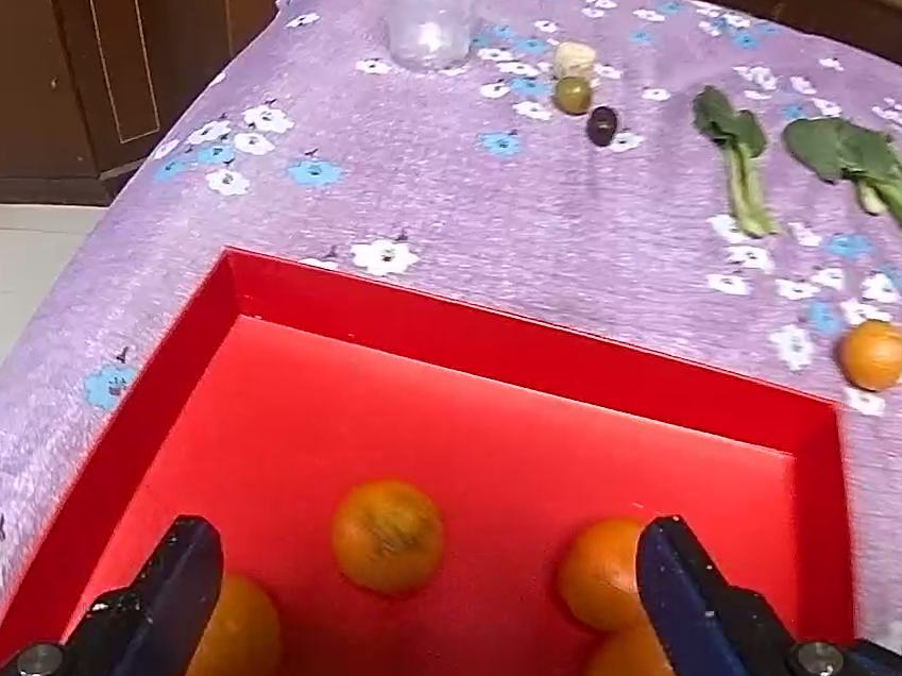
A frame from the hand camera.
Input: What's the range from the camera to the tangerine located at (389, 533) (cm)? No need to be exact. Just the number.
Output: 17
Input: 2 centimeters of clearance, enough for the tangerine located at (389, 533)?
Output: No
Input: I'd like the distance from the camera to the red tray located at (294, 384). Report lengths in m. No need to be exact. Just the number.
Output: 0.23
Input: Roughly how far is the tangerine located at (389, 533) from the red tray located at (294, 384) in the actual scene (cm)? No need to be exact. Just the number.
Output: 8
